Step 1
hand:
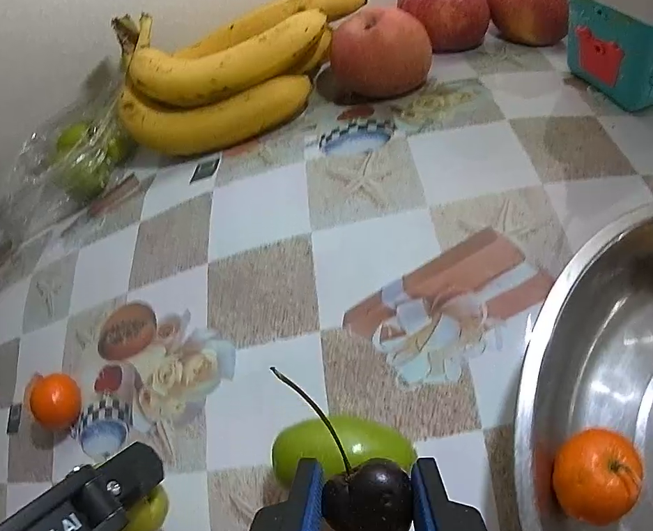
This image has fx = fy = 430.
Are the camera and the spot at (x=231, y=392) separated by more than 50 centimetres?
Nope
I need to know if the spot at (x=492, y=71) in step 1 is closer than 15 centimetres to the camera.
Nope
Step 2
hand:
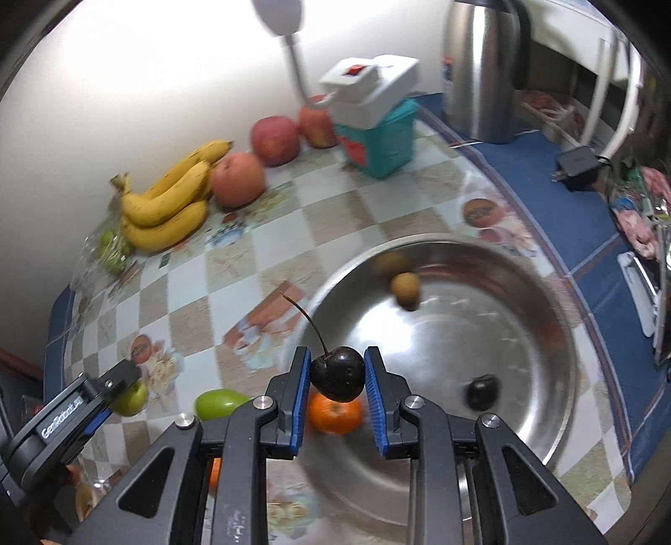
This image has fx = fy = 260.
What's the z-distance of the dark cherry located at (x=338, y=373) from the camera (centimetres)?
11.2 centimetres
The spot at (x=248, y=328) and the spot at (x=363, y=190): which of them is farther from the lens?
The spot at (x=363, y=190)
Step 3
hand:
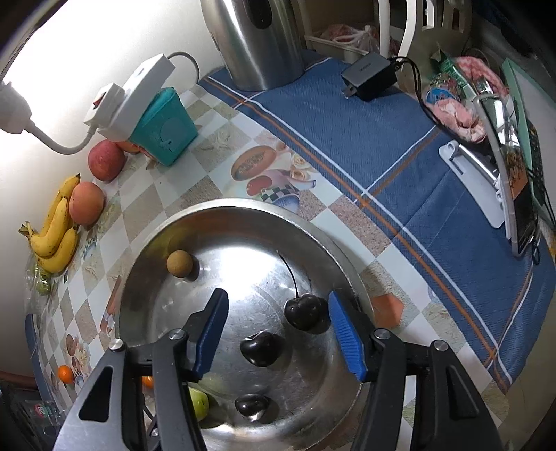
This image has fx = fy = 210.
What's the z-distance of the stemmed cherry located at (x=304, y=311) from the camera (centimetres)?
14.0 centimetres
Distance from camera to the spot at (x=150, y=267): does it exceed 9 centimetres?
Yep
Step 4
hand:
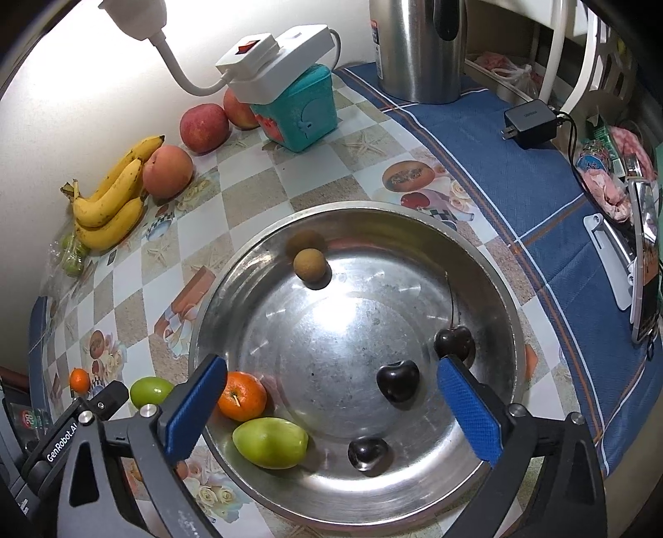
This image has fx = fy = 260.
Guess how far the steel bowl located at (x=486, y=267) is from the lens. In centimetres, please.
14.4 centimetres
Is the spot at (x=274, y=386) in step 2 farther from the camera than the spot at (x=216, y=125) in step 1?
Nope
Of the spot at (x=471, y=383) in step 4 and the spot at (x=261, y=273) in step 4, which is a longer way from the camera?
The spot at (x=261, y=273) in step 4
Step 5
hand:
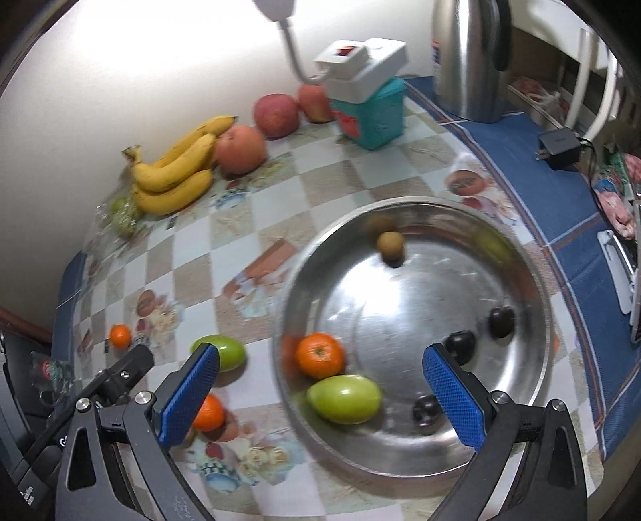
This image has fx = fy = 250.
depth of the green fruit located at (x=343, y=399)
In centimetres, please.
15.3 centimetres
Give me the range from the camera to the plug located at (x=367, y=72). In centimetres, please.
17.2 centimetres
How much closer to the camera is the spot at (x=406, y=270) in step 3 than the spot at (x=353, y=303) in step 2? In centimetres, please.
6.2 centimetres
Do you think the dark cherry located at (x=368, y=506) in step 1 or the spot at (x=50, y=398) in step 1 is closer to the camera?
The dark cherry located at (x=368, y=506) in step 1
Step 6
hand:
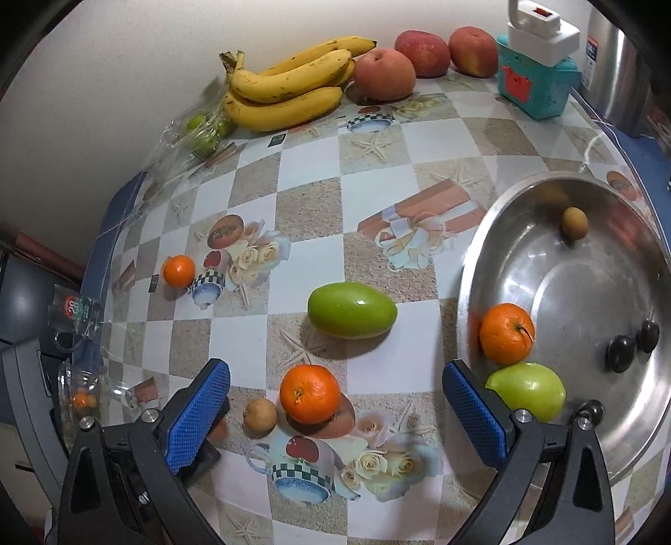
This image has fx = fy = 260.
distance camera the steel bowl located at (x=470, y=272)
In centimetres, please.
13.1 centimetres
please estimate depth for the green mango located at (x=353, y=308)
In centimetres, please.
14.8 centimetres
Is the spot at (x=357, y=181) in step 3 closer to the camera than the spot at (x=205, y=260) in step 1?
Yep
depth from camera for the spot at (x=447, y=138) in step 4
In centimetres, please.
22.6 centimetres
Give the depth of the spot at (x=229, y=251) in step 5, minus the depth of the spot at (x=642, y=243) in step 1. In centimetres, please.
11.5 centimetres
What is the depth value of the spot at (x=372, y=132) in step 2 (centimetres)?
21.7 centimetres
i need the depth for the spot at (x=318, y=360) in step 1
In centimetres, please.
19.8 centimetres
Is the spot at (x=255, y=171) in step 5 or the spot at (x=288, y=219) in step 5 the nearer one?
The spot at (x=288, y=219) in step 5
